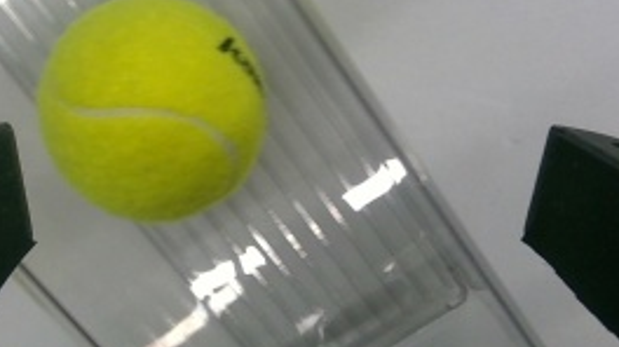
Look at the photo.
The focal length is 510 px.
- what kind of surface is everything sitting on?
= a plain, whitish surface
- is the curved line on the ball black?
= no, it's white
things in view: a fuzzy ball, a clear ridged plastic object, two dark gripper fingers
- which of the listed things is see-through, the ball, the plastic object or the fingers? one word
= plastic
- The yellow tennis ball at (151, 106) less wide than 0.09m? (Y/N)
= Y.
